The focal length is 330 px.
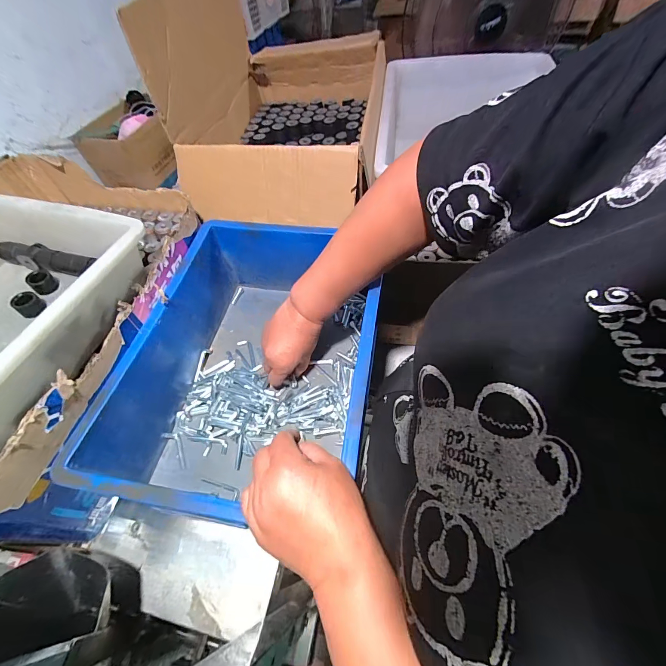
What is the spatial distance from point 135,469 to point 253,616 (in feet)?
0.72

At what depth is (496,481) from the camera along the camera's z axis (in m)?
0.15

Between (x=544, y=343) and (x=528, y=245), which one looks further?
(x=528, y=245)

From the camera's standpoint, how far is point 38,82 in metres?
1.01

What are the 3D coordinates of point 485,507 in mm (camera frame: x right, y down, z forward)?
(70, 80, 151)

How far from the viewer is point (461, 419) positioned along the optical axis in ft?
0.58

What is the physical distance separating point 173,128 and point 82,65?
2.315ft

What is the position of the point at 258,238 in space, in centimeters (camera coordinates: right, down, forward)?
(-12.3, -15.5, 53.8)

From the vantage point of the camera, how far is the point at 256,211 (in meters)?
0.55

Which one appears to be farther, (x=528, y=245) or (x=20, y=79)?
(x=20, y=79)

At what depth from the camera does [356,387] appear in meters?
0.36

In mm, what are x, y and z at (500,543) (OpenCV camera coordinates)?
(72, 90, 141)

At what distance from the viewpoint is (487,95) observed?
76.3 cm

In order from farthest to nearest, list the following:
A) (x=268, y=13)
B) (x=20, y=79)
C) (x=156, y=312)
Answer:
(x=268, y=13)
(x=20, y=79)
(x=156, y=312)

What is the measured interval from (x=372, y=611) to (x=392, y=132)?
0.89 m

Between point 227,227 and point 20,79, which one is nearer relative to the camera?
point 227,227

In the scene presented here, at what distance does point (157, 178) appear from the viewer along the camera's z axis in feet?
3.95

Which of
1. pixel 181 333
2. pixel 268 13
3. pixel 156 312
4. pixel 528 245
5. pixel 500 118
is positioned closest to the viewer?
pixel 528 245

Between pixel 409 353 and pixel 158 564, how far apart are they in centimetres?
60.1

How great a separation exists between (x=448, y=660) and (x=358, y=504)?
4.58 inches

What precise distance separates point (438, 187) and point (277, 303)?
0.37 meters

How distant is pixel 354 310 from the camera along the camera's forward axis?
564 mm

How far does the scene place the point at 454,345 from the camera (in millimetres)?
199
